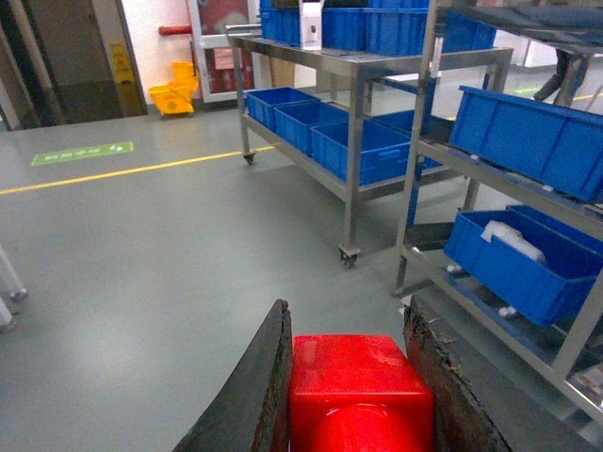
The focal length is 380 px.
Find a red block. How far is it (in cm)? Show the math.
Position in the image: (356, 395)
Opposite edges: (290, 393), (431, 393)
Apparent span = 431 - 290 = 141 px
Real span ≈ 3.0 cm
Distance from the camera = focal length × real span / apparent span = 380 × 3.0 / 141 = 8.1 cm
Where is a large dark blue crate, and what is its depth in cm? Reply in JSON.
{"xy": [549, 292], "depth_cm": 104.4}
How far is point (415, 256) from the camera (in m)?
1.397
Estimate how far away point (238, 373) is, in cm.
7.3
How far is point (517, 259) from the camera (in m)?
1.122
